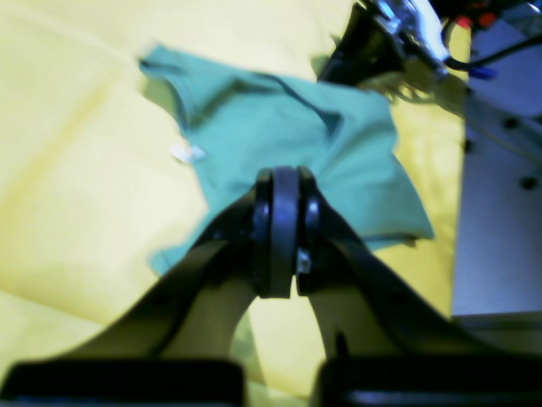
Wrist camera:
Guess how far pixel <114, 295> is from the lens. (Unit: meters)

about 0.224 meters

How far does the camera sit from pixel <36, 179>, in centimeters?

about 24.0 centimeters

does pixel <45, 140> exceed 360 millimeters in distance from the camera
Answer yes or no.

no

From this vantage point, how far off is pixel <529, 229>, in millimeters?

about 1697 millimeters

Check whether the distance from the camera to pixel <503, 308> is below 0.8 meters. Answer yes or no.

no

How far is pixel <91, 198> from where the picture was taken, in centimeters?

about 24.7 centimeters

